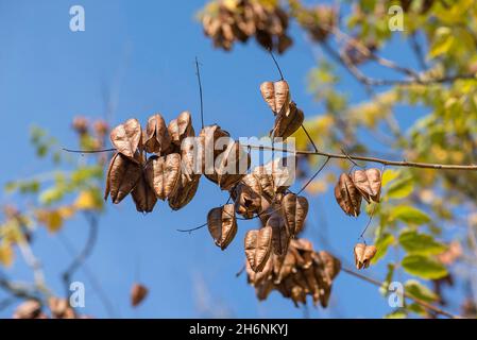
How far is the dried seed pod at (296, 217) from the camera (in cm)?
257.4
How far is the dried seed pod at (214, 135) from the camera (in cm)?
256.8
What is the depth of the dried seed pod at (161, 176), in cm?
251.2
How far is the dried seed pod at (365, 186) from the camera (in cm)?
268.8
